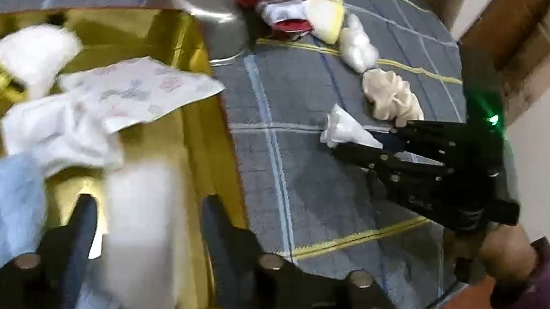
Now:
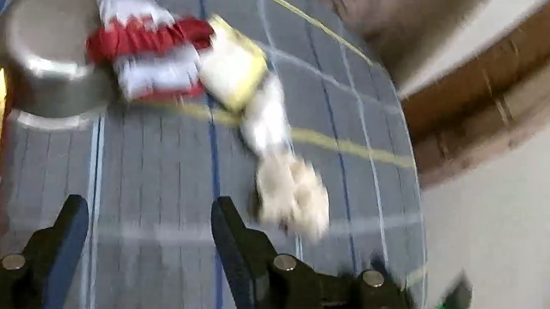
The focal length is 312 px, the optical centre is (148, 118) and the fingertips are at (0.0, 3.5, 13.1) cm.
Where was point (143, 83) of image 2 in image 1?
[281, 16]
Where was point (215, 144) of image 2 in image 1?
[329, 67]
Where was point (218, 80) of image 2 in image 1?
[317, 23]
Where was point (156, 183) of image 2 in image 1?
[300, 95]
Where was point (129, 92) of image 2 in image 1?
[273, 23]
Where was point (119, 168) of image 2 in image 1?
[273, 86]
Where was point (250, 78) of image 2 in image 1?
[338, 18]
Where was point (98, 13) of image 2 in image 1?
out of view
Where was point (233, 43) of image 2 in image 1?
out of view
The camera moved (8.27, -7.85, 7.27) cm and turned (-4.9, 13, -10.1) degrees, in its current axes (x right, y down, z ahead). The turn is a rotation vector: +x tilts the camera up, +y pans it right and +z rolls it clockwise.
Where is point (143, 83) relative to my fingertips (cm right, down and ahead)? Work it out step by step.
In image 1: (281, 16)
Lens distortion: too large to triangulate
Estimated depth ≈ 20.7 cm
Right of the camera = (x − centre x) × depth / focal length = (143 − 148) × 20.7 / 312 = -0.3 cm
Down from the camera = (y − centre y) × depth / focal length = (83 − 118) × 20.7 / 312 = -2.3 cm
From the fingertips = (right, down, depth) − fingertips = (-0.3, -2.3, 20.7) − (0.0, 3.5, 13.1) = (-0.3, -5.8, 7.6) cm
Between the fingers? no
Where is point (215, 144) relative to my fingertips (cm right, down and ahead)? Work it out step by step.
In image 1: (329, 67)
Lens distortion: large, but it has little effect on this depth
With the camera's turn undone = (329, 67) rotated by (4.9, -13, 10.1) degrees = (254, 70)
Shift in y = 70 − 144 = -74 px
Pixels from centre = 70 − 118 = -48 px
Depth = (focal length × move down − pixels from centre × move ahead) / shift = (312 × (-7.85) − (-48) × 7.27) / (-74) = (-2449.2 − (-348.96)) / (-74) = -2100.24 / (-74) = 28.4 cm
Right of the camera ≈ 6.3 cm
Down from the camera ≈ 2.5 cm
From the fingertips = (right, down, depth) − fingertips = (6.3, 2.5, 28.4) − (0.0, 3.5, 13.1) = (6.3, -1.0, 15.3) cm
Between the fingers? no
